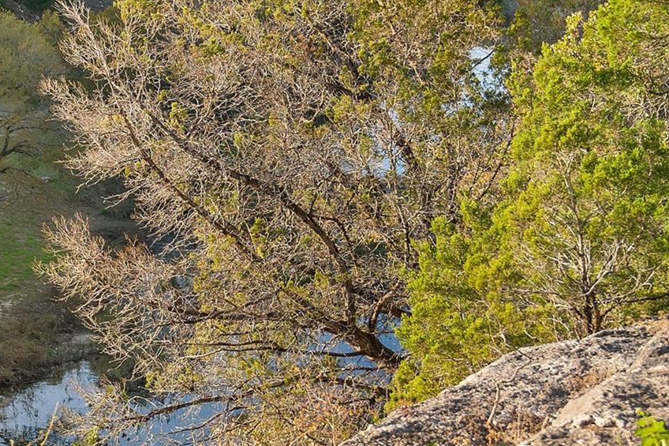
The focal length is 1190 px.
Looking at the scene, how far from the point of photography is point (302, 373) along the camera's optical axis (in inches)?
574

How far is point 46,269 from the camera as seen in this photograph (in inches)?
664

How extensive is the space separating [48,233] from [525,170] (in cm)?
985

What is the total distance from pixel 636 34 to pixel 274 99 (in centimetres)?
479

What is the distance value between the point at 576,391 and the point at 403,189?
369 inches

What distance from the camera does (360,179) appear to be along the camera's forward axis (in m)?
15.3

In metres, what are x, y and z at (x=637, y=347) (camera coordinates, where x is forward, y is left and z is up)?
(7.03, -1.71, -0.72)

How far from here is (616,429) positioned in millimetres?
4842

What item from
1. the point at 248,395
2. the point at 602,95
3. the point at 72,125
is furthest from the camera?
the point at 72,125

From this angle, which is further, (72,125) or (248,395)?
(72,125)

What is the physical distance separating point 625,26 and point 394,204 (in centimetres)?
358

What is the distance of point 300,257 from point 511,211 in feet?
13.7

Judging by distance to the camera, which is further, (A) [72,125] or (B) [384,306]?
(A) [72,125]

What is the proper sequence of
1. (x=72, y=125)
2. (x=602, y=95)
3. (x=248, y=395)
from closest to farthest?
(x=602, y=95) → (x=248, y=395) → (x=72, y=125)

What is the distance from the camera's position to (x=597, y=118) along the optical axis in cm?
1184

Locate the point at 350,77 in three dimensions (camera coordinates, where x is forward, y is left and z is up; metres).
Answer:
(15.64, -0.18, 1.86)

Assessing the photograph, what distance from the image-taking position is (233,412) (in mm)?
15384

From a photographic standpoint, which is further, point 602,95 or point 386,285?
point 386,285

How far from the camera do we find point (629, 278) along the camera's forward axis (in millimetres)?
11204

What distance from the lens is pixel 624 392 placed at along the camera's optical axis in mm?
5499

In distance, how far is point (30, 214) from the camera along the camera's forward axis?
34335 millimetres

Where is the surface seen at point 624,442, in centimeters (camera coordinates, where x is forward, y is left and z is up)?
(466, -109, -84)

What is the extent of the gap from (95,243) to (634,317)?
801 cm
